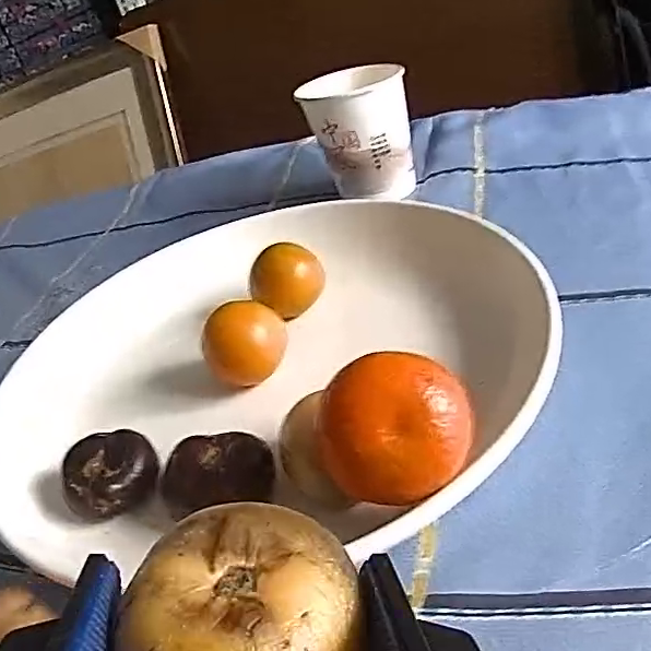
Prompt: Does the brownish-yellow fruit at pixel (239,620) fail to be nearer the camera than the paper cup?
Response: No.

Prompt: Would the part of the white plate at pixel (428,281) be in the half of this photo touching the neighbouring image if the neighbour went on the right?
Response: Yes.

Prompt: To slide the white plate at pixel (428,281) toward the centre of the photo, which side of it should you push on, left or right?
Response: Right.

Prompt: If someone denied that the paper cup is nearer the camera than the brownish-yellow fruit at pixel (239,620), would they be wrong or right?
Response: Right.

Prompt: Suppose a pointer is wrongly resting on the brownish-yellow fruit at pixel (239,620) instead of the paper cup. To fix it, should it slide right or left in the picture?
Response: Right.

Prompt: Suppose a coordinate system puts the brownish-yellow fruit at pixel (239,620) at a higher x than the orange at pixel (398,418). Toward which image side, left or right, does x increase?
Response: Left.

